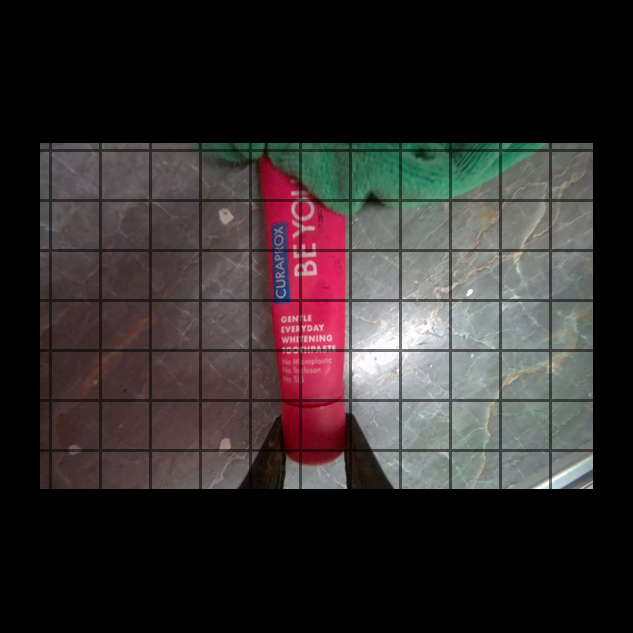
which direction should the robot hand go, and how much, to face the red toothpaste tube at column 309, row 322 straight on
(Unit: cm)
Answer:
0.2 centimeters to the left and 5.0 centimeters up in the gripper's frame.
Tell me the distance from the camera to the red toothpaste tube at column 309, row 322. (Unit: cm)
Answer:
I'd say 7.9 centimeters.
